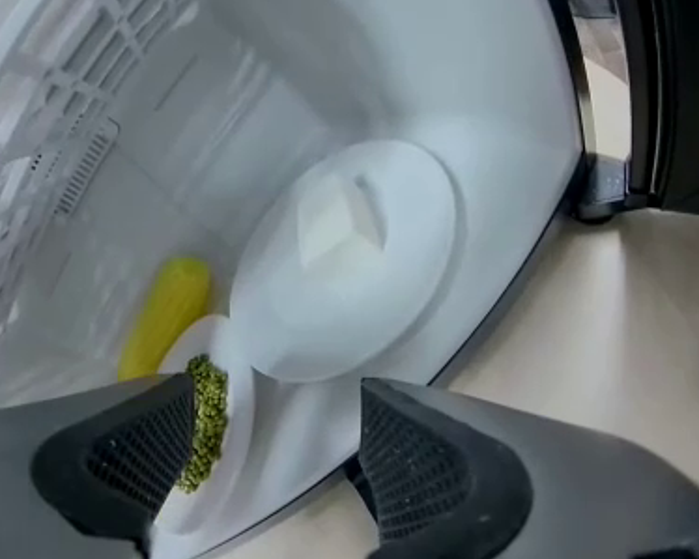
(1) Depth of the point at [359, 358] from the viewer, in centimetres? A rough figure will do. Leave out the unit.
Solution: 13
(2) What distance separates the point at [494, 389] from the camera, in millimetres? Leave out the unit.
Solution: 143
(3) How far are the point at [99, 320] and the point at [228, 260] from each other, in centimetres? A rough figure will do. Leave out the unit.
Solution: 15
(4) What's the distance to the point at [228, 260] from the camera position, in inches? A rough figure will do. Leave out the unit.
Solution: 9
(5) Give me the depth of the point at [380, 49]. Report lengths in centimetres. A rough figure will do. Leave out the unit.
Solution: 12
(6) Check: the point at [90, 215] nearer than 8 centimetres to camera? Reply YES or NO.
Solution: NO
